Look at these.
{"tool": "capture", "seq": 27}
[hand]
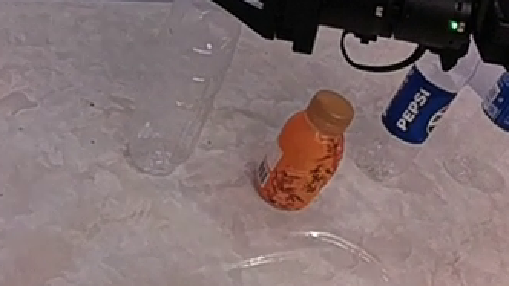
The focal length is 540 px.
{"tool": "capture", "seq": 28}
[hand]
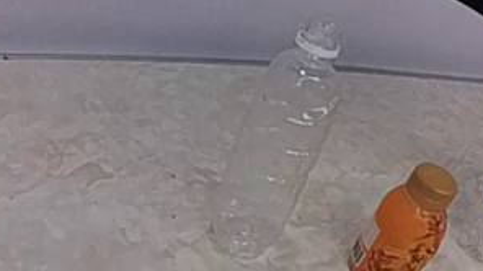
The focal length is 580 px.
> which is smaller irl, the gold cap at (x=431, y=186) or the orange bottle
gold cap
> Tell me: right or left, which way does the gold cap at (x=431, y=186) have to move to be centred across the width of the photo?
left
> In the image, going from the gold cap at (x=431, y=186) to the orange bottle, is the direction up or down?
down
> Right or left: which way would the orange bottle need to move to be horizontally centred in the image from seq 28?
left
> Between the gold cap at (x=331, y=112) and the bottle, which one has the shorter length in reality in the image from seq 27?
gold cap
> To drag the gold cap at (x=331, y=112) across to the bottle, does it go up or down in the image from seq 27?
down
